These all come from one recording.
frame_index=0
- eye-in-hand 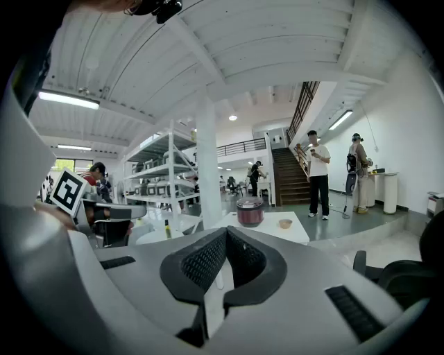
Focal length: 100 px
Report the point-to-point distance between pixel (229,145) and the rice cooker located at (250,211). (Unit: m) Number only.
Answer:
7.46
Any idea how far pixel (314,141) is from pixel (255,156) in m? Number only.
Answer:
5.44
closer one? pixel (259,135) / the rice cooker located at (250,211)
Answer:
rice cooker located at (250,211)
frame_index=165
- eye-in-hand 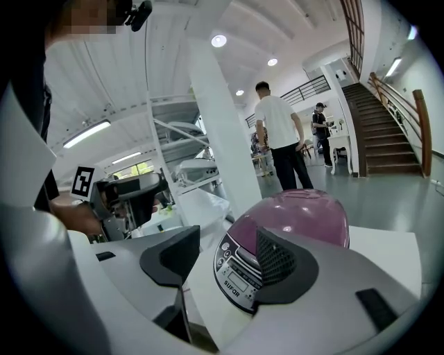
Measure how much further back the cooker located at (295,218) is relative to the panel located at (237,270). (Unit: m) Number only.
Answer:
0.04
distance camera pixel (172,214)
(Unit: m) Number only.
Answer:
1.39
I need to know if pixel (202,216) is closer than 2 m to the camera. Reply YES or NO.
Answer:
YES.
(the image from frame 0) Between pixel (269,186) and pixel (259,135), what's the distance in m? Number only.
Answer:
5.33
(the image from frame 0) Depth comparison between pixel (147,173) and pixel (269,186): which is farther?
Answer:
pixel (269,186)
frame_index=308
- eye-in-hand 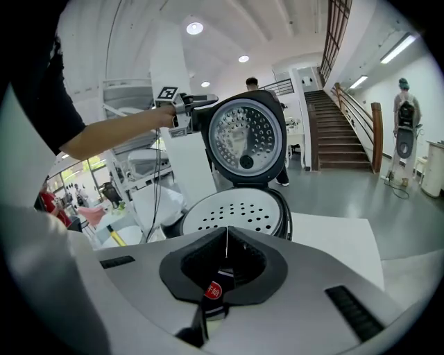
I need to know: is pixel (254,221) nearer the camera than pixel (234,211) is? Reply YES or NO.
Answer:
YES.
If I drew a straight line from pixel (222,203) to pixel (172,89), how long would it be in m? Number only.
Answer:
0.39
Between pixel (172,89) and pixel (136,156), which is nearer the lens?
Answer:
pixel (172,89)
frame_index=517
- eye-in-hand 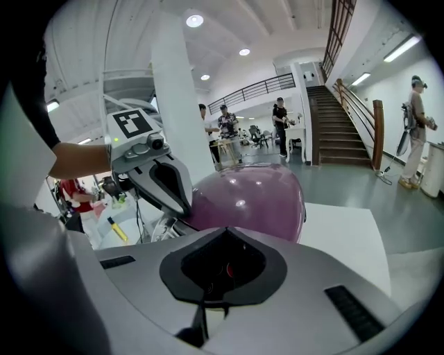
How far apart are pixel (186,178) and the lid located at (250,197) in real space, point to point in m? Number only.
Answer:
0.10
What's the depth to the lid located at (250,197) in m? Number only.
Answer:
0.15
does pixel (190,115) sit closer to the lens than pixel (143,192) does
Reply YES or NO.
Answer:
NO.
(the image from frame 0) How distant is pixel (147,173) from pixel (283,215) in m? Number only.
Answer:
1.94
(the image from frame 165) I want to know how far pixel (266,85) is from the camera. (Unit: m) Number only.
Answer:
1.10
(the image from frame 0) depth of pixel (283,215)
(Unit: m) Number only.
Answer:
1.05
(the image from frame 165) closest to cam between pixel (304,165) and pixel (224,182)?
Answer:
pixel (224,182)
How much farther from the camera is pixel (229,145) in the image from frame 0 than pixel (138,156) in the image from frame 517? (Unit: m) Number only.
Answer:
7.64
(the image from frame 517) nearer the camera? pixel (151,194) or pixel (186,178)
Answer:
pixel (151,194)
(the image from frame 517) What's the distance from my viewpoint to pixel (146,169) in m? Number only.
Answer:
0.13
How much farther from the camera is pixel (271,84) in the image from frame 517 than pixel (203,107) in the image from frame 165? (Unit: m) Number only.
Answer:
3.67
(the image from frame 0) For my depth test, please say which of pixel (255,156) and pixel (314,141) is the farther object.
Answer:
pixel (255,156)
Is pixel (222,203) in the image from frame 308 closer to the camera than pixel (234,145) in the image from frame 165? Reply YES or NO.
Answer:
YES.
